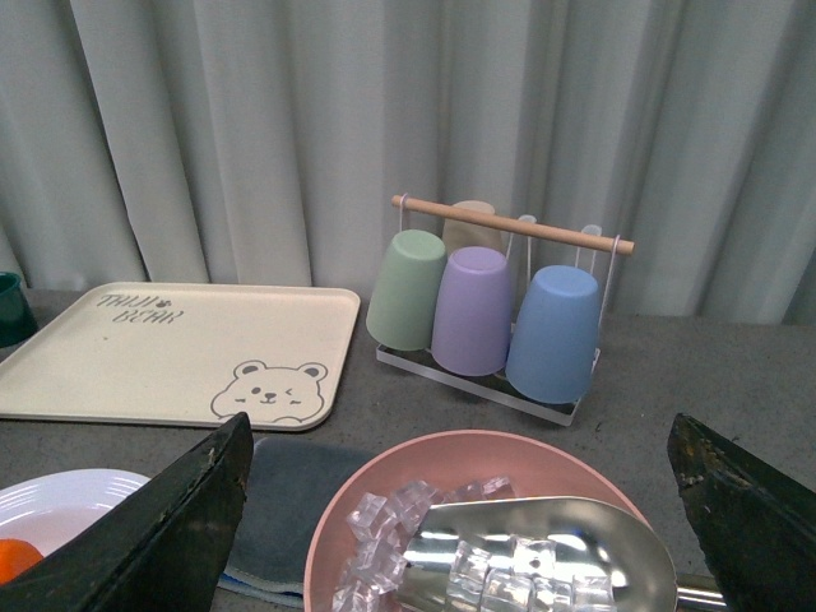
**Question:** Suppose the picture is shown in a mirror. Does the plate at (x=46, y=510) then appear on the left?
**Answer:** no

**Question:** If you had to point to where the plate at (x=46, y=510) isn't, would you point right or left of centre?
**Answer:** right

